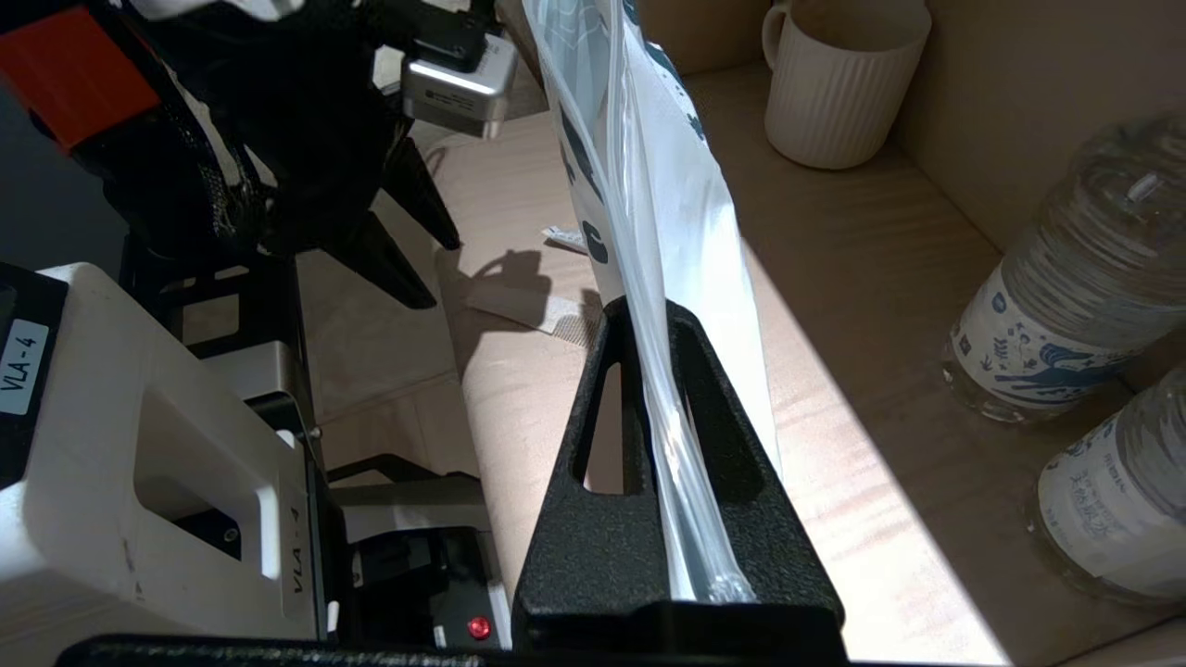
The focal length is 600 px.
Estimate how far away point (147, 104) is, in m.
0.421
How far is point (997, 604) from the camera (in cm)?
27.1
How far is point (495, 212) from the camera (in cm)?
43.8
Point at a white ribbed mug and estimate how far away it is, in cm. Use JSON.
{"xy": [841, 58], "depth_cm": 36.4}
